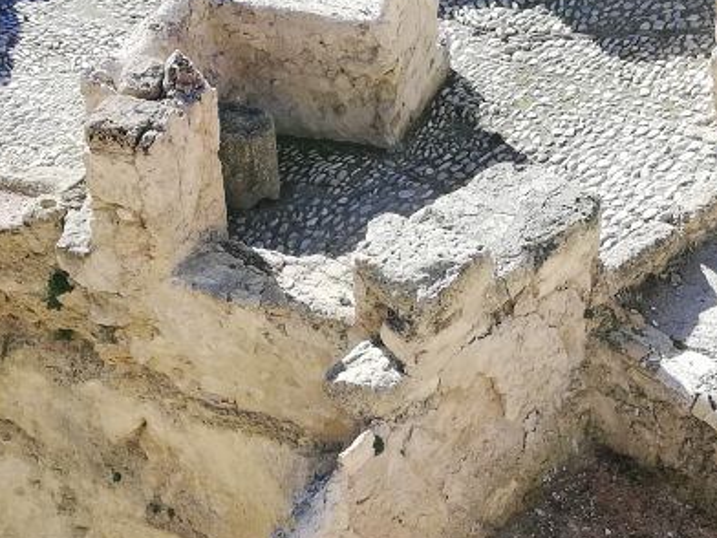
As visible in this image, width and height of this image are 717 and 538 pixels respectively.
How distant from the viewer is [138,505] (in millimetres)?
11696

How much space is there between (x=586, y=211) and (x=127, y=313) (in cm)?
294

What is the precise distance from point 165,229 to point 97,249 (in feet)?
1.64

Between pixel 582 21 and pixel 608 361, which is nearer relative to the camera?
pixel 608 361

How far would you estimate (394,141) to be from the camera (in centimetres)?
1160

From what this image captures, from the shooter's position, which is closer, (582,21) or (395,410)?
(395,410)

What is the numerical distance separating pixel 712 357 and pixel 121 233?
11.2 feet

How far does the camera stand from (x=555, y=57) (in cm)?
1220

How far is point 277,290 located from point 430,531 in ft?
5.34

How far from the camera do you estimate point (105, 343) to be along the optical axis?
36.0 ft

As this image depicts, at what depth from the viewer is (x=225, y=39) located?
1163 cm

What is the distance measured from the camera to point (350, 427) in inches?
384

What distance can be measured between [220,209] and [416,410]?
2.05 metres

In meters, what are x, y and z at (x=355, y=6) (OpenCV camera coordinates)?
(-0.02, -1.69, 11.35)

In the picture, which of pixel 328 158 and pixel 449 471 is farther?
pixel 328 158

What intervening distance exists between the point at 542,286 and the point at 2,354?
3.96 meters

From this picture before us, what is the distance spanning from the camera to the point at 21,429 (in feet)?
39.3

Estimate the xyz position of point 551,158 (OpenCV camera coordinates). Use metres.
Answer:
(1.22, -0.70, 11.20)

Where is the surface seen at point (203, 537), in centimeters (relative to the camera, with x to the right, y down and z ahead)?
(-99, 172, 1145)

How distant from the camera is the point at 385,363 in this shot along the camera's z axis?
29.8ft

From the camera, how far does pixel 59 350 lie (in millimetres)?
11352
